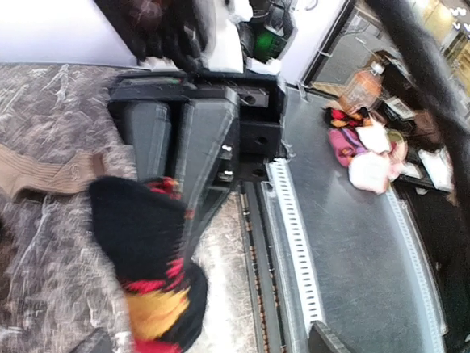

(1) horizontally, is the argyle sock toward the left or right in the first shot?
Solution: left
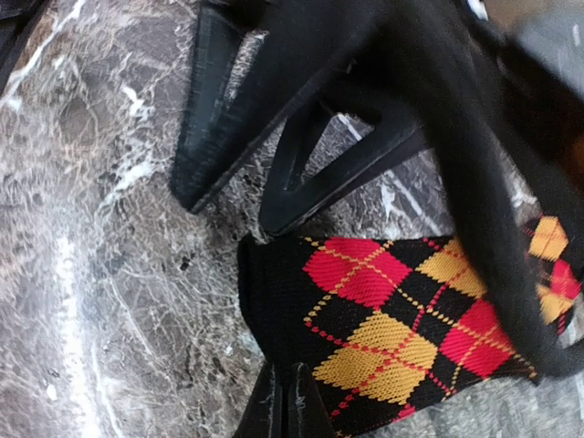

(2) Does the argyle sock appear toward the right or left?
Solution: right
